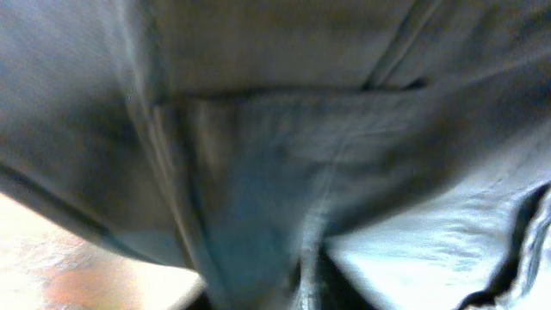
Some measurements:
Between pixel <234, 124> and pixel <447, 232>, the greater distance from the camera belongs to pixel <447, 232>.
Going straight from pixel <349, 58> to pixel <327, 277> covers 57 mm.
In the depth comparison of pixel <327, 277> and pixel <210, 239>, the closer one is pixel <327, 277>.
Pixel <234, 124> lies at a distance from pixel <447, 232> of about 100 mm.
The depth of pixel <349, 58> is 72 mm.
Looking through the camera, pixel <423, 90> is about 82 mm away.
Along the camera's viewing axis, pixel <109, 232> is 83 mm out.
